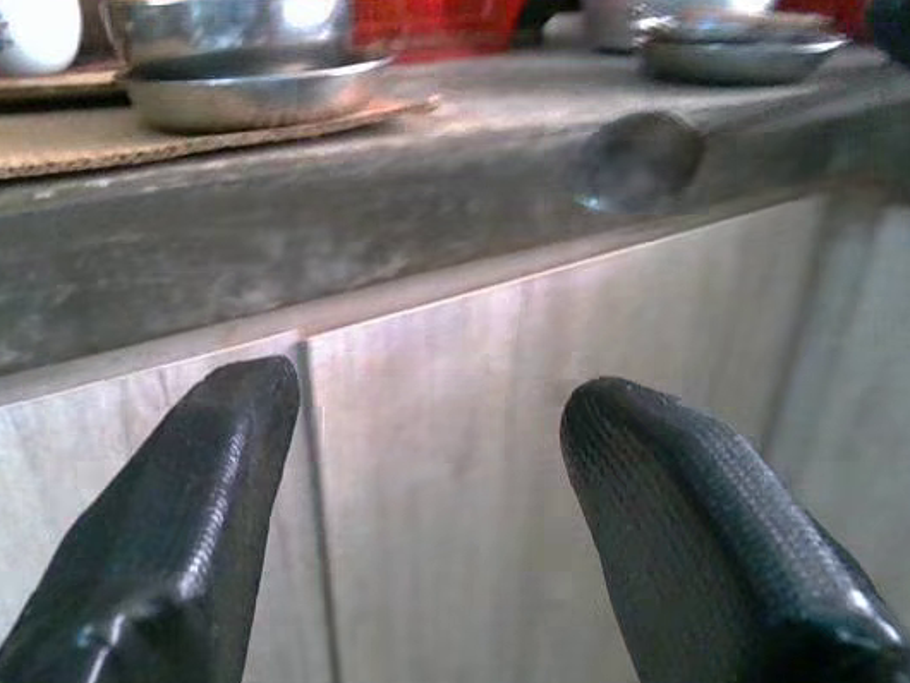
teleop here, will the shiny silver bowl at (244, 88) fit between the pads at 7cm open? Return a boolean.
True
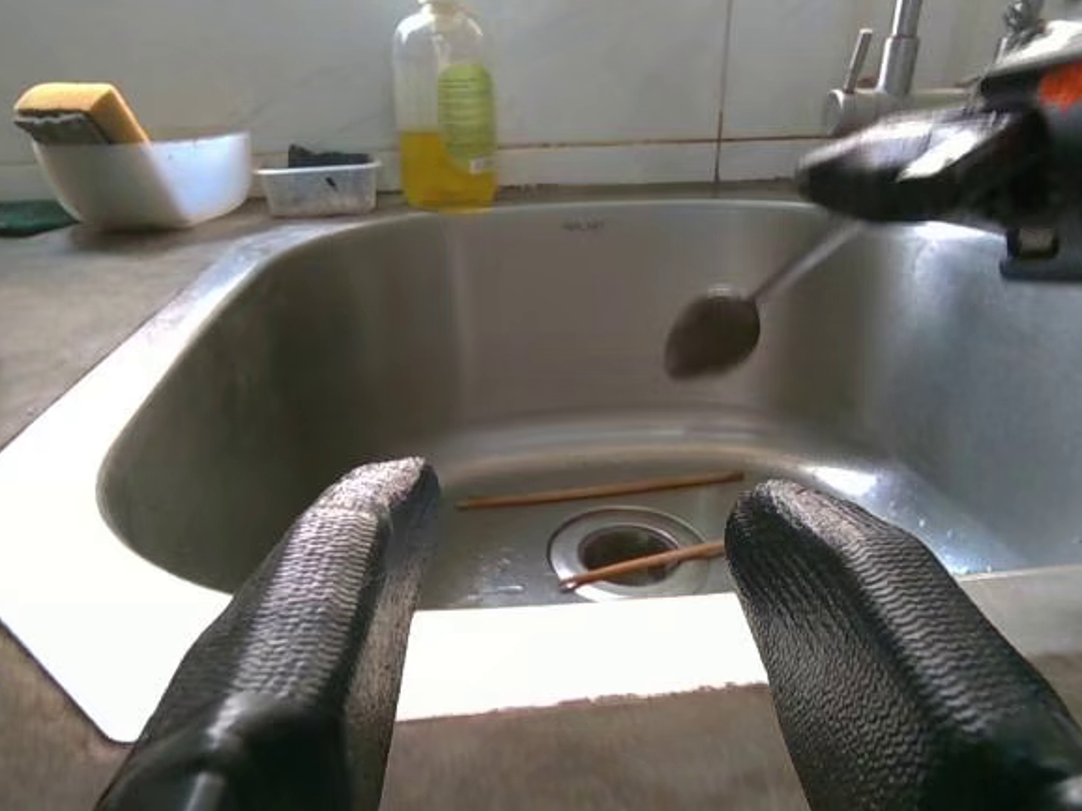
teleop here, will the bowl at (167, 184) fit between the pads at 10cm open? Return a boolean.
True
